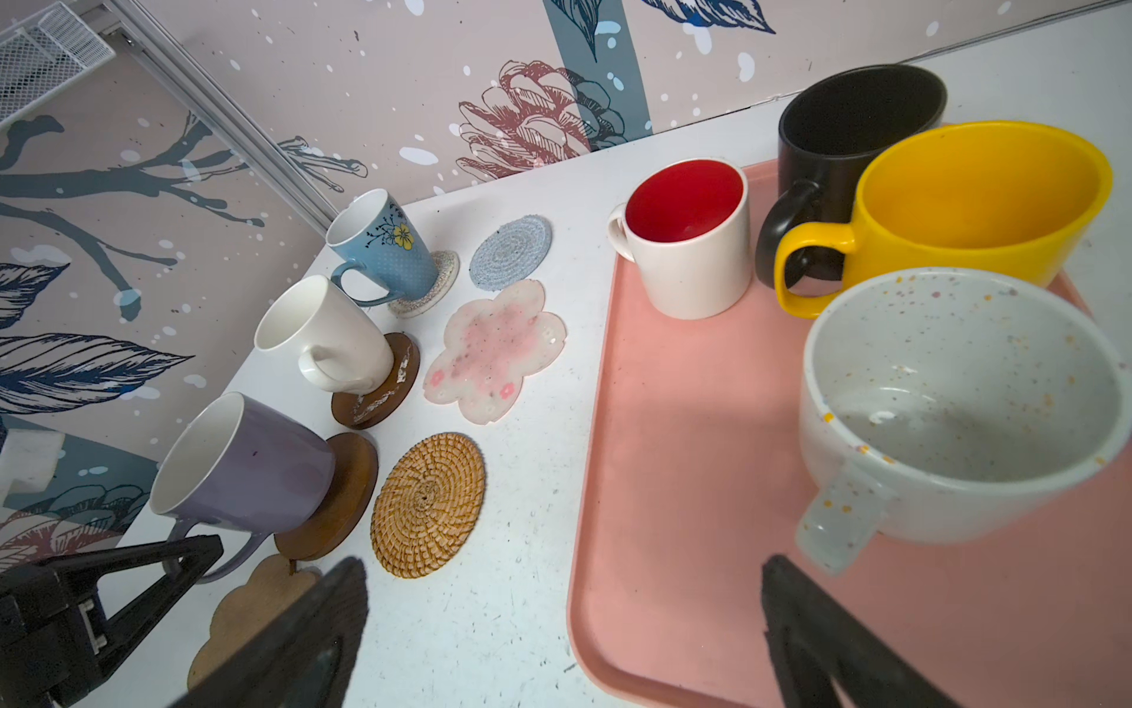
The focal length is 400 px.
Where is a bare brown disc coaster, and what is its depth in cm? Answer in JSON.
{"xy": [308, 541], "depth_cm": 34.5}
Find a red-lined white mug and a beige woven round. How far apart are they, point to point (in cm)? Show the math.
Red-lined white mug: at (709, 246), depth ≈ 25.1 cm
Beige woven round: at (426, 510), depth ≈ 31.9 cm
Gap in the image plane ≈ 27.2 cm
Depth gap = 31.9 − 25.1 = 6.8 cm
Total distance = √(gap in the image plane² + depth gap²) = √(27.2² + 6.8²) = 28.0 cm
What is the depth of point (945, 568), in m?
0.186
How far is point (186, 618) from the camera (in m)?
0.367
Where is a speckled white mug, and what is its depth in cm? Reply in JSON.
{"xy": [968, 384], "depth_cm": 19.4}
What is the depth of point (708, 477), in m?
0.249
